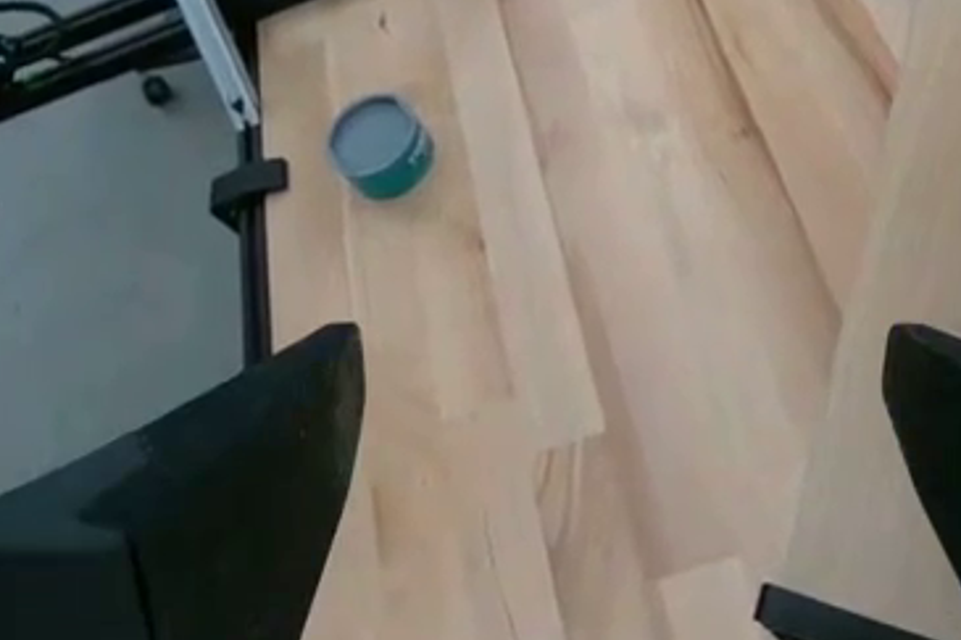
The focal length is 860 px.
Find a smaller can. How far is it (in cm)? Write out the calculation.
Pixel: (380, 135)
Opposite edges: (345, 109), (418, 182)
Span in the image = √((418 − 345)² + (182 − 109)²) = 103 px
Real span ≈ 7.3 cm
Depth = focal length × real span / span in the image = 860 × 7.3 / 103 = 61.0 cm
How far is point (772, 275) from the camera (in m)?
0.480
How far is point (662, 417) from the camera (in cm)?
45.8
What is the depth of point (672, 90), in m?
0.558
